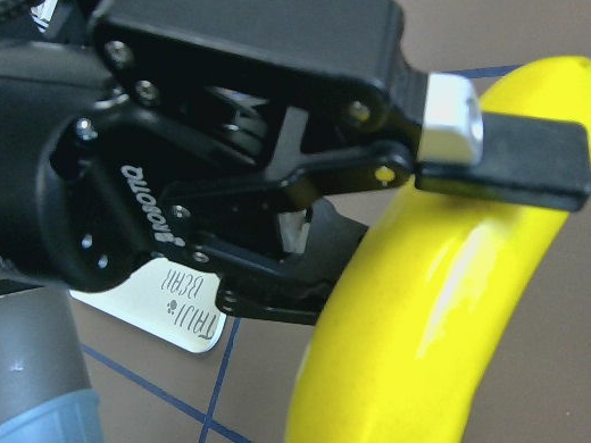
Question: The surface at (119, 211) vs the surface at (497, 339): how much deeper into the scene is the first? A rough figure will do.
Answer: 3 centimeters

Question: How far back from the lens is the surface at (73, 396)? A rough figure will do.
Answer: 23 centimeters

Question: Is the surface at (11, 396) out past 46 centimeters from the camera? Answer yes or no.
Answer: No

